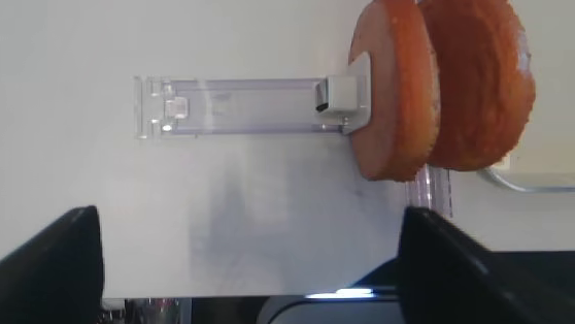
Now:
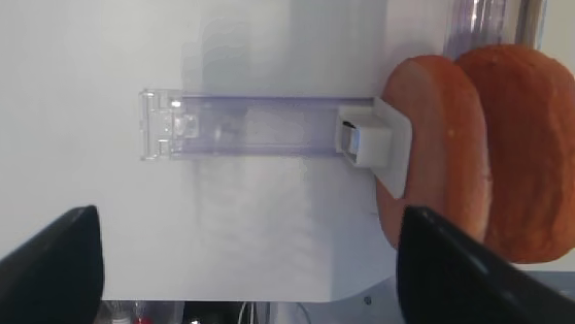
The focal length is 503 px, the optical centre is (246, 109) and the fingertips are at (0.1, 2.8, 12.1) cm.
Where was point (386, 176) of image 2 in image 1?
[356, 118]
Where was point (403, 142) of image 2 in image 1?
[365, 77]
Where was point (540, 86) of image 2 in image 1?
[474, 7]
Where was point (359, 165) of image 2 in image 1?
[330, 109]
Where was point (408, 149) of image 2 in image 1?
[369, 78]
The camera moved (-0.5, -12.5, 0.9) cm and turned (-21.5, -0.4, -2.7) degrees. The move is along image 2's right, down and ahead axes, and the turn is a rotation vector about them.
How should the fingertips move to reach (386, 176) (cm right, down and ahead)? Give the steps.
Match in image 1: (356, 118)
Lens distortion: small
Corrected for the turn = (356, 118) rotated by (21.5, 0.4, 2.7) degrees = (371, -73)
Shift in y = -73 - 176 = -249 px
Pixels from centre = -73 - 109 = -182 px
Depth = (focal length * move down - pixels from centre * move ahead) / shift = (503 * (-12.5) - (-182) * 0.9) / (-249) = (-6287.5 - (-163.8)) / (-249) = -6123.7 / (-249) = 24.6 cm
Right of the camera = (x - centre x) * depth / focal length = (386 - 246) * 24.6 / 503 = 6.8 cm
Down from the camera = (y - centre y) * depth / focal length = (176 - 109) * 24.6 / 503 = 3.3 cm
Offset = (right, down, depth) - fingertips = (6.8, 3.3, 24.6) - (0.1, 2.8, 12.1) = (6.7, 0.5, 12.5) cm
Between the fingers? no
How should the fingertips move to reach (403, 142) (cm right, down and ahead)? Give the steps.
Match in image 1: (365, 77)
Lens distortion: small
Corrected for the turn = (365, 77) rotated by (21.5, 0.4, 2.7) degrees = (387, -121)
Shift in y = -121 - 142 = -263 px
Pixels from centre = -121 - 109 = -230 px
Depth = (focal length * move down - pixels from centre * move ahead) / shift = (503 * (-12.5) - (-230) * 0.9) / (-263) = (-6287.5 - (-207)) / (-263) = -6080.5 / (-263) = 23.1 cm
Right of the camera = (x - centre x) * depth / focal length = (403 - 246) * 23.1 / 503 = 7.2 cm
Down from the camera = (y - centre y) * depth / focal length = (142 - 109) * 23.1 / 503 = 1.5 cm
Offset = (right, down, depth) - fingertips = (7.2, 1.5, 23.1) - (0.1, 2.8, 12.1) = (7.1, -1.3, 11.0) cm
Between the fingers? no
